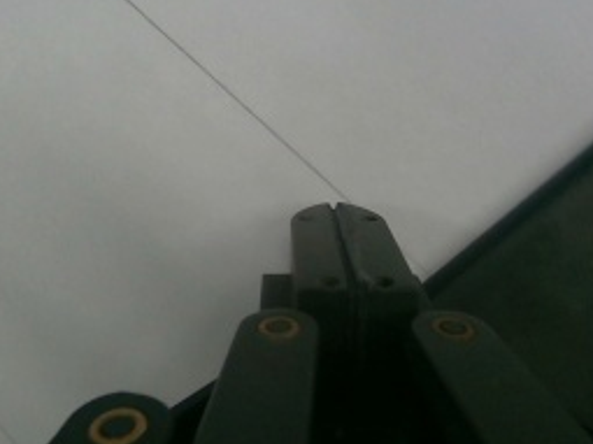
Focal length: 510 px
**What's the depth to point [15, 373], in inches? Tell me briefly.**
4.5 in or so.

**i need the depth for point [491, 275]
I need it in inches. Tell me briefly.**
3.6 in or so.

**Point [373, 152] or point [347, 284]: which one is nearer the camera? Tell me briefly.**
Looks like point [347, 284].

**What is the distance between the camera and point [431, 119], in inches? Tell me briefly.**
Depth: 4.5 in.

